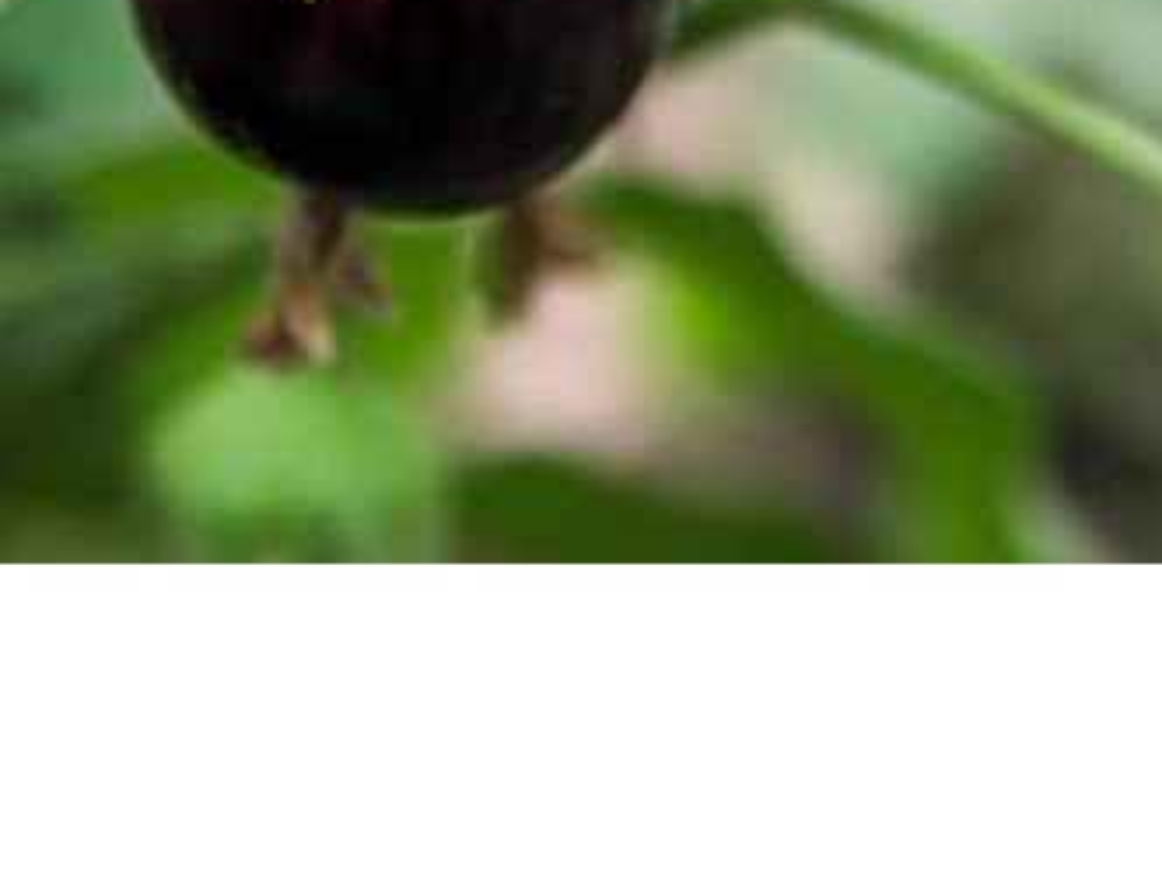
please estimate depth for the green leaf at (855, 369)
Give it in cm.

68.3 centimetres

What's the depth to the spot at (61, 443) (cm)?

65.9 centimetres

Figure out the depth difference between the spot at (43, 383) and the closer spot at (344, 96)
Give it in cm.

20.2 centimetres

What's the z-distance of the spot at (957, 516) from the camera (cm)?

68.1 centimetres

